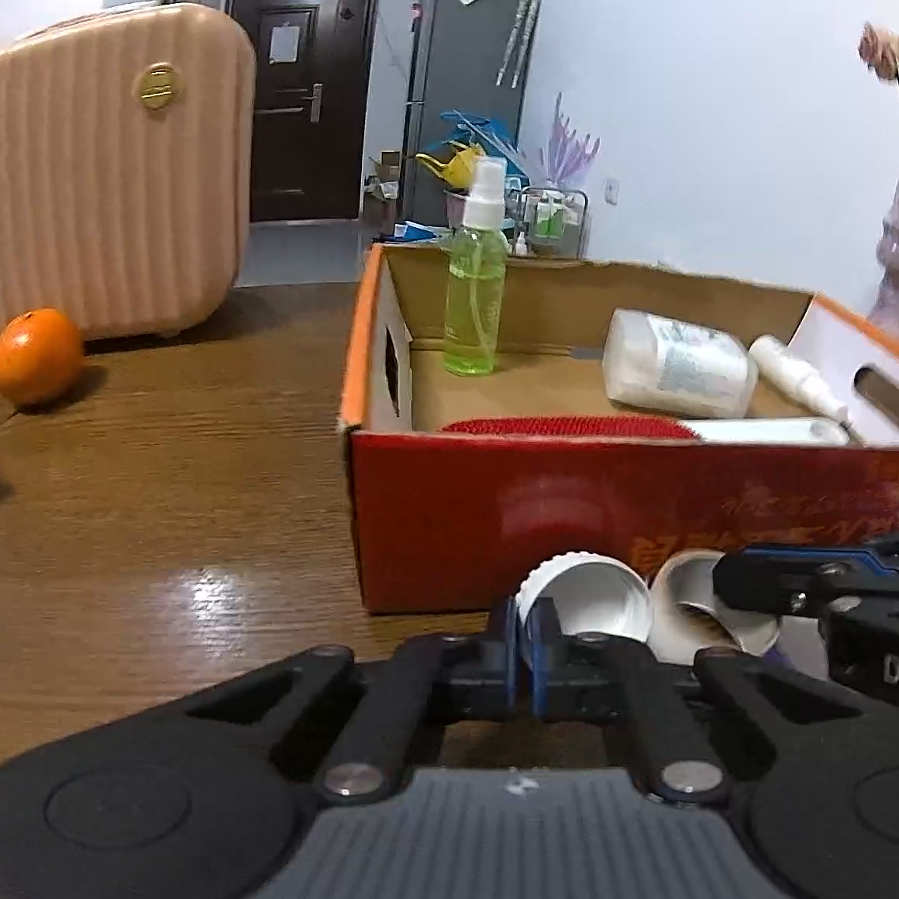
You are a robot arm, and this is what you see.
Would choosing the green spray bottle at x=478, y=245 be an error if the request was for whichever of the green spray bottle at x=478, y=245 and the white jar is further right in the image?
Yes
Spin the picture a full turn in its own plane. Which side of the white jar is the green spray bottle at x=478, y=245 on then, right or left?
Left
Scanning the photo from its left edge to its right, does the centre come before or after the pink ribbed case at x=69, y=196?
After
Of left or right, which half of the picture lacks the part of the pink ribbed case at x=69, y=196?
Right
